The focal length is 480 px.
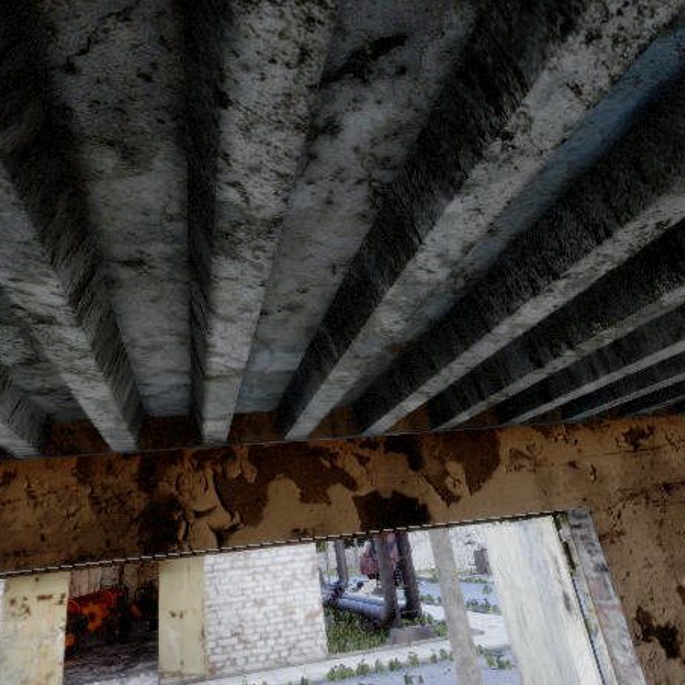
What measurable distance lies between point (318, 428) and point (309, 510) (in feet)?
1.69

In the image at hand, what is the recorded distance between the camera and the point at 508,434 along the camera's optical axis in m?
3.68

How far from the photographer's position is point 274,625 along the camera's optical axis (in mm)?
18979

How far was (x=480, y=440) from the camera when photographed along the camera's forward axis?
3590mm

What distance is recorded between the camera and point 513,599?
5.43 meters

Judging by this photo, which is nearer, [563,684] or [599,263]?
[599,263]

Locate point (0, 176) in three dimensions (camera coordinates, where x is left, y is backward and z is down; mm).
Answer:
(623, -828, -302)

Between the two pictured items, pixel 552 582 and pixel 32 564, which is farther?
pixel 552 582

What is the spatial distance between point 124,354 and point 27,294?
2.58ft

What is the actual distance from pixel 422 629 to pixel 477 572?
34.9 meters

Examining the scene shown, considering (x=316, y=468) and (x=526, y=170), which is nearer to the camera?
(x=526, y=170)

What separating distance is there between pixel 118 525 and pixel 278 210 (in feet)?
7.96

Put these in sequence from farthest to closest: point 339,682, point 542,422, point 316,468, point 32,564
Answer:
point 339,682
point 542,422
point 316,468
point 32,564

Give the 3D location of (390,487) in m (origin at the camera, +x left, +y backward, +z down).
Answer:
(-0.31, -3.25, 0.97)

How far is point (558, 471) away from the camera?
367 cm

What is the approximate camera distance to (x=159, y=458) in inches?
114

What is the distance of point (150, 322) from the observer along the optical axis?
1.75 m

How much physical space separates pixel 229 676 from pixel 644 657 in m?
18.6

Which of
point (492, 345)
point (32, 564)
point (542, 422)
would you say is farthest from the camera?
point (542, 422)

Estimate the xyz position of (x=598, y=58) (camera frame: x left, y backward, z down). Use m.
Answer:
(-0.41, -0.85, -0.46)

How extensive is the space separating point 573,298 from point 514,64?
56.8 inches

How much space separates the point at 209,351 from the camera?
5.47ft

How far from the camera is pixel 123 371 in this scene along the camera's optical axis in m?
1.98
